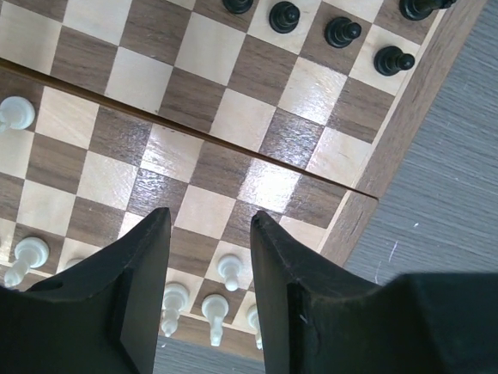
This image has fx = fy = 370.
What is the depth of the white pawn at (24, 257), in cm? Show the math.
True span ≈ 2.9 cm
Opposite edges: (5, 274), (44, 242)
Span in the image = √((44 − 5)² + (274 − 242)²) = 50 px
Distance from the camera = focal length × true span / span in the image = 370 × 2.9 / 50 = 21.5 cm
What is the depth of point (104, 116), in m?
0.206
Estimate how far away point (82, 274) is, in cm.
8.1
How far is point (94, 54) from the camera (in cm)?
19.7
